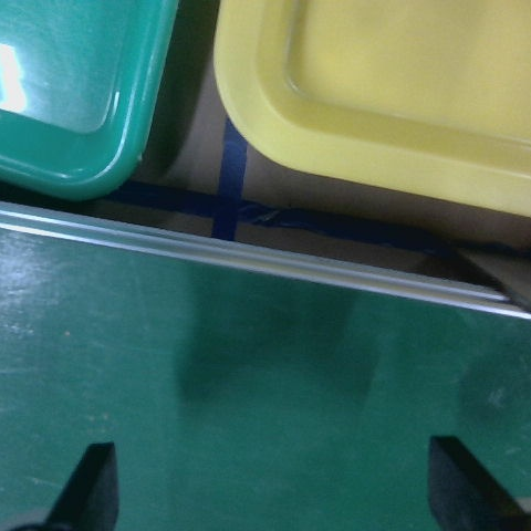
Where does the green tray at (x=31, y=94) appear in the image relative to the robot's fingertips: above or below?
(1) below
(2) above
(2)
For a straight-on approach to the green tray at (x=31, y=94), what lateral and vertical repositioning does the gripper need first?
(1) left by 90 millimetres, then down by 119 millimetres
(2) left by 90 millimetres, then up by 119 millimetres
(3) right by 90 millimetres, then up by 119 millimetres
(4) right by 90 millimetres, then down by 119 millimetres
(2)
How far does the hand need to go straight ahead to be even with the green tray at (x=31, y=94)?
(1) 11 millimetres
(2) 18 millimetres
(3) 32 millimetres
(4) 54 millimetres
(4)
